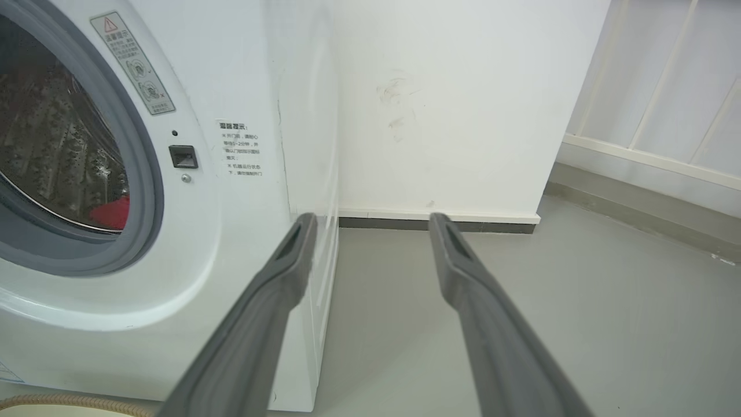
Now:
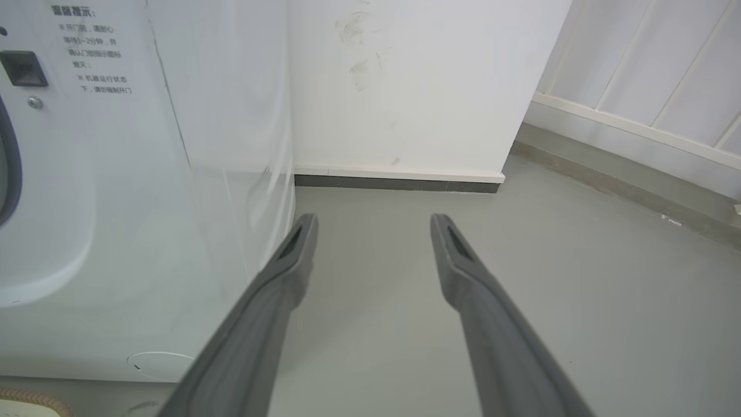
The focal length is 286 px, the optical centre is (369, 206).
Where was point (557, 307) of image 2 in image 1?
[601, 350]
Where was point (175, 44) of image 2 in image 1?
[289, 141]
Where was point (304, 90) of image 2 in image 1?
[349, 144]
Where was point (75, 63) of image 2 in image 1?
[228, 157]
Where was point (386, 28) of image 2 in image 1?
[421, 90]
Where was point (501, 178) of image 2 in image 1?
[536, 219]
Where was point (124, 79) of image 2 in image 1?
[258, 166]
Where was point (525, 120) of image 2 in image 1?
[559, 160]
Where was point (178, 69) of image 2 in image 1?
[290, 157]
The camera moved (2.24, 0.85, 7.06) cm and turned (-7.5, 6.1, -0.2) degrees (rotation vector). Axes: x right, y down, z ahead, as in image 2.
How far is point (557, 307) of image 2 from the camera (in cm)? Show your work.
Same point in image 1: (601, 350)
Lens distortion: too large to triangulate
Depth by eye: about 64.9 cm
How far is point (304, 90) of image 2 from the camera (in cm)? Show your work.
Same point in image 1: (349, 144)
Lens distortion: small
With the camera's turn undone = (349, 144) rotated by (7.5, -6.1, 0.2) degrees = (317, 102)
Disparity in x = 317 - 304 = 13 px
Pixels from centre = 317 - 369 = -52 px
Depth = (focal length * move right - pixels from centre * move ahead) / disparity = (286 * 2.24 - (-52) * 7.06) / 13 = (640.64 - (-367.12)) / 13 = 1007.76 / 13 = 77.5 cm
